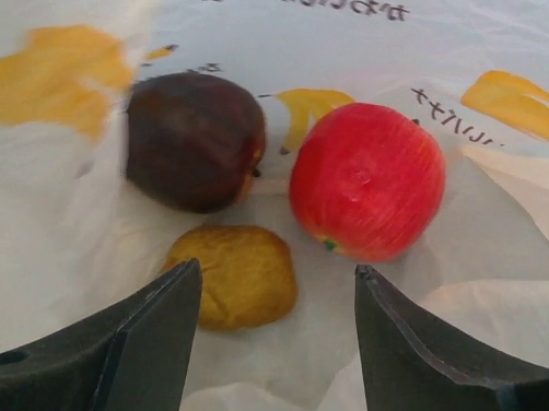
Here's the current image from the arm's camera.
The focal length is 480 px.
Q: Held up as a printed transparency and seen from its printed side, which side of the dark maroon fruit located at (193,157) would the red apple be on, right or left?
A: right
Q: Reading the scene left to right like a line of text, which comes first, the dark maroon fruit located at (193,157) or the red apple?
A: the dark maroon fruit
